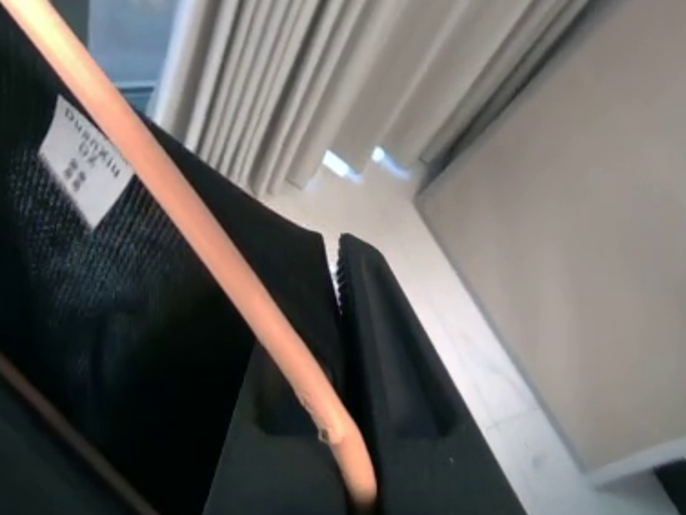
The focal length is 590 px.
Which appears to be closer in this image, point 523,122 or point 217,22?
point 217,22

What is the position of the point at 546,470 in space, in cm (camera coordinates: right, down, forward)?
(47.5, 50.1, 142.3)

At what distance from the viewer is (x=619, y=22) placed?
4.125 feet

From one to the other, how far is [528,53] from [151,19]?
88.8 cm

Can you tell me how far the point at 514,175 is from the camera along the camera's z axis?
1.459 metres

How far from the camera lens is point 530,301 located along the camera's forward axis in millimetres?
1476

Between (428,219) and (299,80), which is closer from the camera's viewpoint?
(299,80)

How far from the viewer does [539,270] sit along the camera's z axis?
1448mm

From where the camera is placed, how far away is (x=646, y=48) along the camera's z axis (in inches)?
48.19

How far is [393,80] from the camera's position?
1358 millimetres

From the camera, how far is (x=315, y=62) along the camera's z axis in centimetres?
115.4

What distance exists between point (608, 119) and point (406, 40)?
17.81 inches

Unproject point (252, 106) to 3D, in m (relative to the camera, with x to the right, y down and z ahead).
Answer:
(-0.187, -0.308, 1.192)

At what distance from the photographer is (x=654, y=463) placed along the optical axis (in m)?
1.312

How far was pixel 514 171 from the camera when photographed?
1.458 meters

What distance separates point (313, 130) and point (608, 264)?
707mm

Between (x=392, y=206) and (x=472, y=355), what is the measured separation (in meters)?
0.443

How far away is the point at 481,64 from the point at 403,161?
33.0cm

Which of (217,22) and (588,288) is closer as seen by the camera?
(217,22)

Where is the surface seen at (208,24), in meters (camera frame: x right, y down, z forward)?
(-0.237, -0.409, 1.017)

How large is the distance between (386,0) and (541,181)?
574 millimetres
